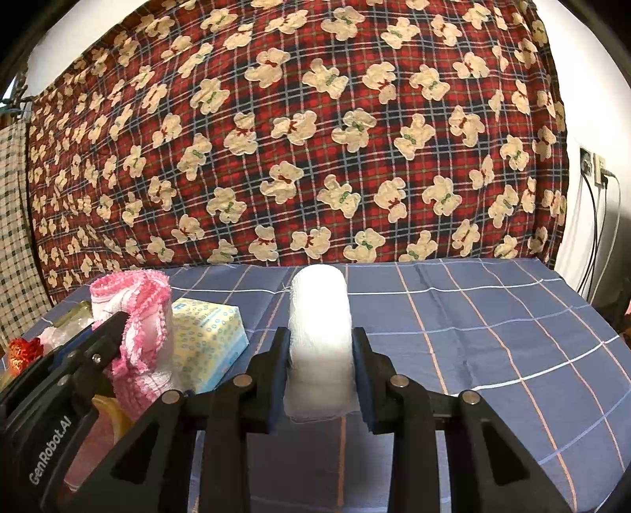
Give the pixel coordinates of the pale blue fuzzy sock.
This image doesn't seem to have a pale blue fuzzy sock in it.
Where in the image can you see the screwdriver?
I can't find the screwdriver in this picture.
Locate the white gauze roll with one point.
(320, 316)
